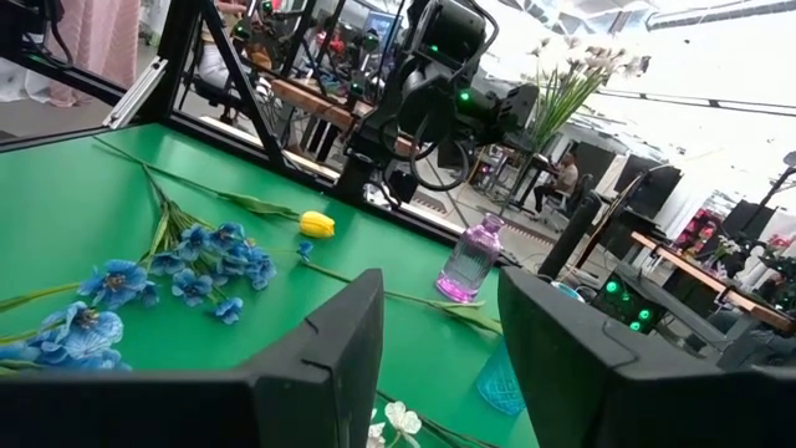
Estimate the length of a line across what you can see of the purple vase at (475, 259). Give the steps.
Physical size ≈ 5.6 cm
Endpoints: (455, 247), (489, 267)
Size in the image = √((489 − 455)² + (267 − 247)²) = 39 px
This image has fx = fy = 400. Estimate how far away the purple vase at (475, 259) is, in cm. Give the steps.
Distance = focal length × physical size ÷ size in the image = 400 × 5.6 ÷ 39 = 57.4 cm
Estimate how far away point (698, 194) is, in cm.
442.0
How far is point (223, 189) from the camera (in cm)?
58.2
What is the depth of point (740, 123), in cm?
427.5
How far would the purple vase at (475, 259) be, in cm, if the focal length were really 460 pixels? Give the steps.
Distance = focal length × physical size ÷ size in the image = 460 × 5.6 ÷ 39 = 66.1 cm
